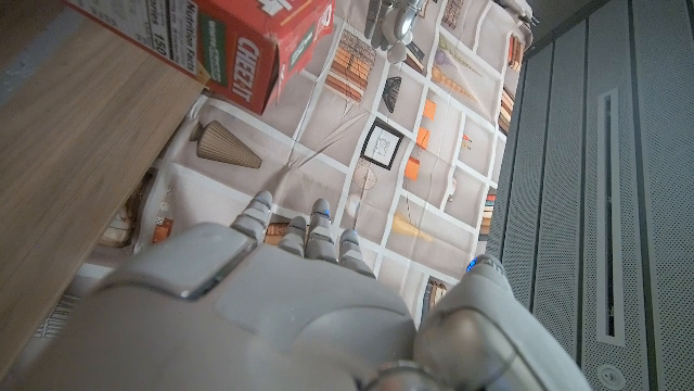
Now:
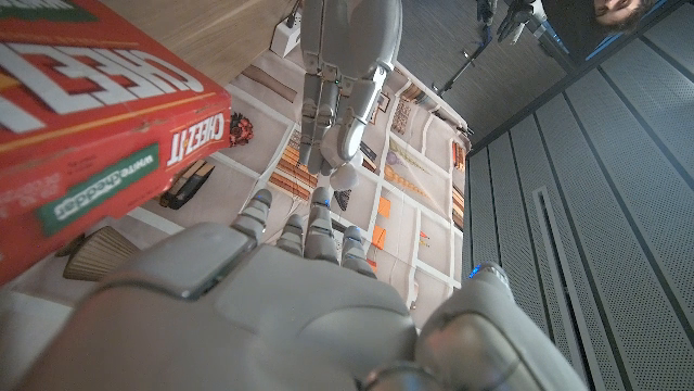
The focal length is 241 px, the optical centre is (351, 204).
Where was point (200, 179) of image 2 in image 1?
hidden
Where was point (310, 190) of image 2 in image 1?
[361, 92]
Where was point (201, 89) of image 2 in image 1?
out of view
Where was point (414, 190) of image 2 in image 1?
[461, 92]
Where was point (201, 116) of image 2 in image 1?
[327, 4]
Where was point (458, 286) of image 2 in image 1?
[494, 186]
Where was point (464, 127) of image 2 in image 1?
[528, 16]
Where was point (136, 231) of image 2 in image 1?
[234, 125]
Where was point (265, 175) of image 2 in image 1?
[321, 77]
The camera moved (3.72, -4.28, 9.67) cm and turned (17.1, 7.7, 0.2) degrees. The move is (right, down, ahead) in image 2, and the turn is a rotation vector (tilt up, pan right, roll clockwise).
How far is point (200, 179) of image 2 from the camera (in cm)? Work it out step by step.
Match in image 1: hidden, so can't triangulate
Depth ≈ 47.8 cm
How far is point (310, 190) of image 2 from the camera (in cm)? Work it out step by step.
Match in image 1: (361, 92)
Lens distortion: small, but non-square pixels can throw off triangulation
Depth ≈ 60.2 cm
